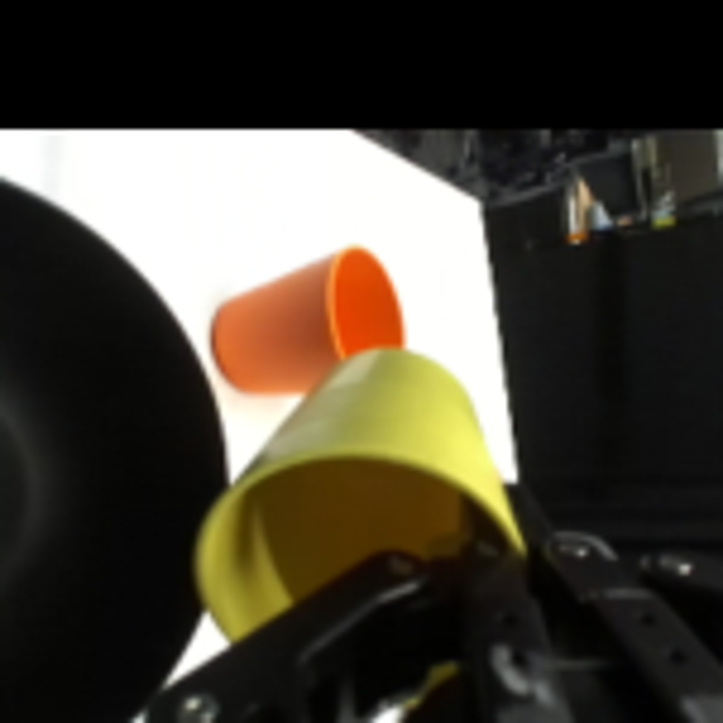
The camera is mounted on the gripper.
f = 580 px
Calculate the distance from the point at column 648, row 533 to the point at column 658, row 179. (in centimetres) Round it.
Answer: It comes to 329 centimeters.
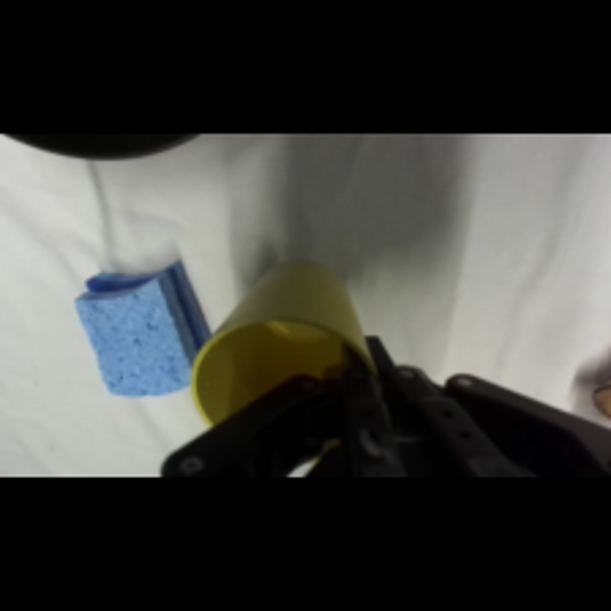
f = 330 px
Calculate the distance from the blue sponge at column 137, row 331 to the point at column 312, row 219. (in centimetres) Round it.
Answer: It comes to 13 centimeters.
